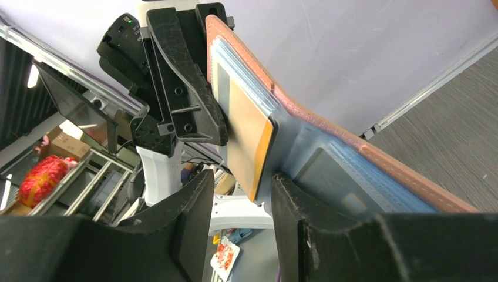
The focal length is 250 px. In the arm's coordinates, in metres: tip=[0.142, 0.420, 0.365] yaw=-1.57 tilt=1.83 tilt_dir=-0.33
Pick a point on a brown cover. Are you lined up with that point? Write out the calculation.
Brown cover: pixel (434, 195)
Going straight down, the gripper lands at: (240, 174)
Gap right in the picture: about 0.065 m
Gap up in the picture: about -0.062 m
Picture right, in the arm's axes = (cos(yaw), sin(yaw)) = (cos(-1.57), sin(-1.57)) = (0.001, -1.000)
Picture up, in the arm's axes = (-sin(yaw), cos(yaw)) = (1.000, 0.001)
Move = gap right * picture right + gap up * picture up = 0.065 * (0.001, -1.000) + (-0.062) * (1.000, 0.001) = (-0.062, -0.065) m
Target = tip + move = (0.142, 0.420) + (-0.062, -0.065) = (0.080, 0.355) m
Length of the move = sqrt((-0.062)^2 + (-0.065)^2) = 0.090 m
Lined up (within 0.02 m)? 0.090 >= 0.02, so no
